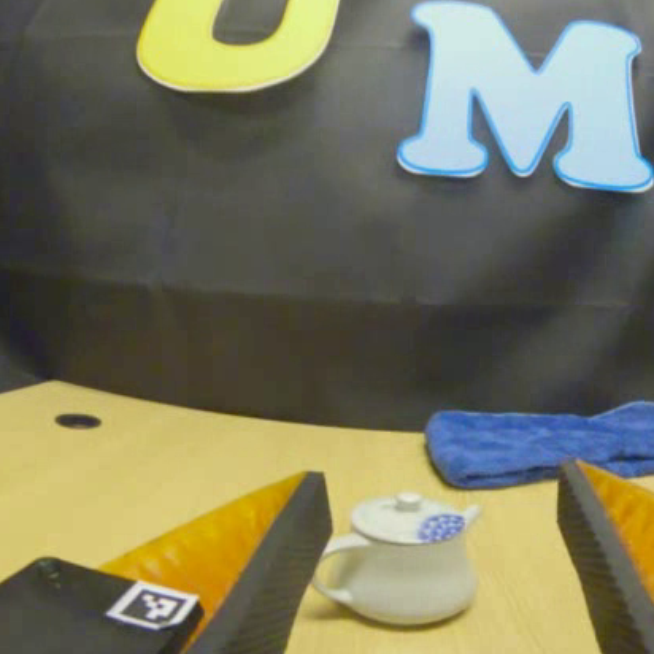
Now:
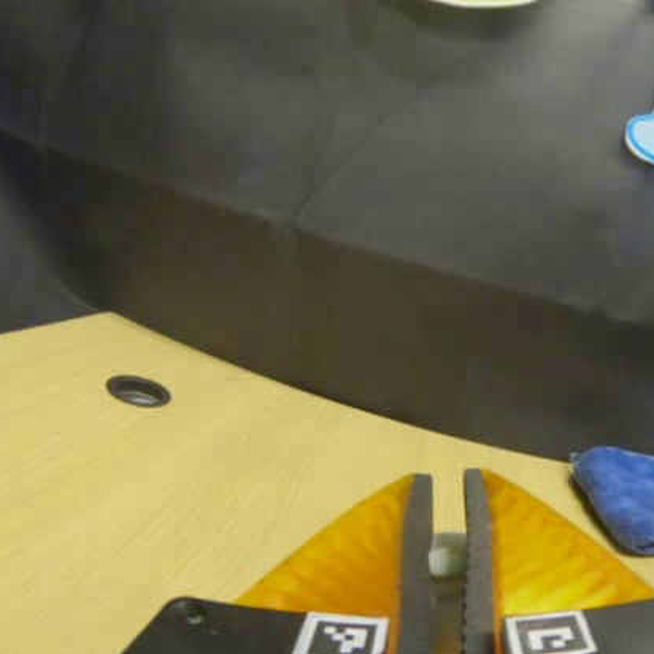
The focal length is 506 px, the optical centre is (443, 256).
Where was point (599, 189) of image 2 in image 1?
[387, 205]
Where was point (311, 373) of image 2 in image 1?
[208, 396]
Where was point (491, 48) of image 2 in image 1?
[285, 114]
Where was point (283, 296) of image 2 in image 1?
[171, 339]
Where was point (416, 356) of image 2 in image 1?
[279, 366]
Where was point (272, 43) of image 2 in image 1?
[119, 150]
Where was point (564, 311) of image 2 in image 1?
[382, 309]
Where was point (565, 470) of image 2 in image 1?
[421, 438]
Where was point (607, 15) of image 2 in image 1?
[375, 60]
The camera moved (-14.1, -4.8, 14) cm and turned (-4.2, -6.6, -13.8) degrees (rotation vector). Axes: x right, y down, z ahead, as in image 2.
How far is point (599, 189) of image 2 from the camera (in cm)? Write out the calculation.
In image 1: (387, 205)
Lens distortion: too large to triangulate
Depth ≈ 51.0 cm
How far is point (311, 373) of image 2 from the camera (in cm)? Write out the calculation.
In image 1: (208, 396)
Lens distortion: too large to triangulate
Depth ≈ 51.6 cm
